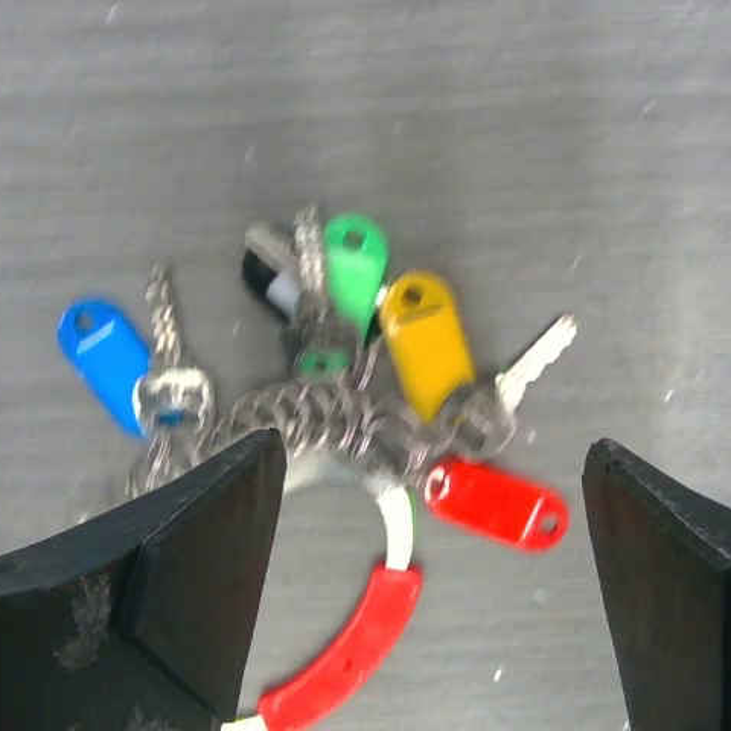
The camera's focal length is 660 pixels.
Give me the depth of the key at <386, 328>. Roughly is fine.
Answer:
20 centimeters.
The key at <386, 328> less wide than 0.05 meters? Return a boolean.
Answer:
True
